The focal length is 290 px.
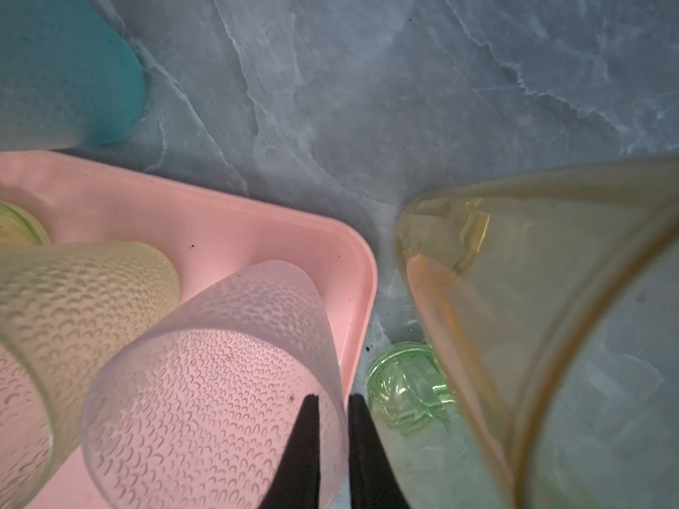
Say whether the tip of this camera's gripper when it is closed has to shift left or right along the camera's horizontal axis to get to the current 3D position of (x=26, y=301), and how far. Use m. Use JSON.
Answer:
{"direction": "left", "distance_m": 0.091}

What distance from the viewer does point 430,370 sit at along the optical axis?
7.80 inches

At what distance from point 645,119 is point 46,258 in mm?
299

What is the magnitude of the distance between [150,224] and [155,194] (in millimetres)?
17

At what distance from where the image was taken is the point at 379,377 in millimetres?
198

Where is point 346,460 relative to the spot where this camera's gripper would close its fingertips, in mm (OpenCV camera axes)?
(2, 9, -10)

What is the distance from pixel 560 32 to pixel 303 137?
150 millimetres

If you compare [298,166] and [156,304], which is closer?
[156,304]

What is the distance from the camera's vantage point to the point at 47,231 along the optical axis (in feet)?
0.54

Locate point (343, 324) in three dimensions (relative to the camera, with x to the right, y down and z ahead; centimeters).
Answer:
(0.2, 4.1, 18.4)

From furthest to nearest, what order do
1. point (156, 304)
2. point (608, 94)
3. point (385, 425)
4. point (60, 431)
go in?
point (385, 425), point (608, 94), point (156, 304), point (60, 431)

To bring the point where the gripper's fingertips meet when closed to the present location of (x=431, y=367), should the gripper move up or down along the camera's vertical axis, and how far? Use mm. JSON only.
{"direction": "down", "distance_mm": 24}

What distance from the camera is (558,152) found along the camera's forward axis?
6.61 inches

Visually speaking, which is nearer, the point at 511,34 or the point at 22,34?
the point at 22,34

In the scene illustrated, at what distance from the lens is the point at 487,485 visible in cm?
22.4

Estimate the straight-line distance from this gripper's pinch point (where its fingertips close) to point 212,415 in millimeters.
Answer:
59

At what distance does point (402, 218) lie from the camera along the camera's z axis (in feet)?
0.56

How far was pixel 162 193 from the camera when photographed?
0.16 metres

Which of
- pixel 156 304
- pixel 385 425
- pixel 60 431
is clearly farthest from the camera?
pixel 385 425

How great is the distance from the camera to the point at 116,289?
116 millimetres

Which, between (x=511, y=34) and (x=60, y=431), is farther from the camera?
(x=511, y=34)

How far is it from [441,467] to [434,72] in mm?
253

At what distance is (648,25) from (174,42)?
0.842 feet

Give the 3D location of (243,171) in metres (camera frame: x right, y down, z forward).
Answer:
(-0.055, -0.045, 0.164)

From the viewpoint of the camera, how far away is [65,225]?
164 millimetres

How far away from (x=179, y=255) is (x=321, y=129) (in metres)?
0.11

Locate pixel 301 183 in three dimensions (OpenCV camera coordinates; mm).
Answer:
(-22, -39, 167)
